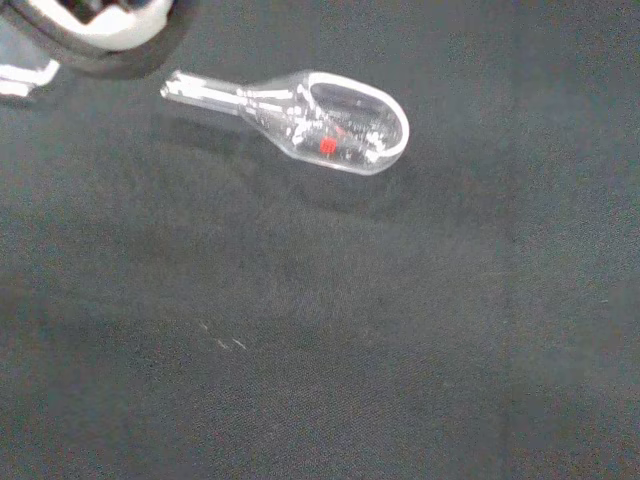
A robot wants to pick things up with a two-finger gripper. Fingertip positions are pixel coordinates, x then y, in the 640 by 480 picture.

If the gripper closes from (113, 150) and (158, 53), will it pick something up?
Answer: No

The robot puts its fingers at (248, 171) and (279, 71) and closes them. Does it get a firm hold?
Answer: Yes

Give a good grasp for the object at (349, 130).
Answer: [[310, 203], [364, 81]]

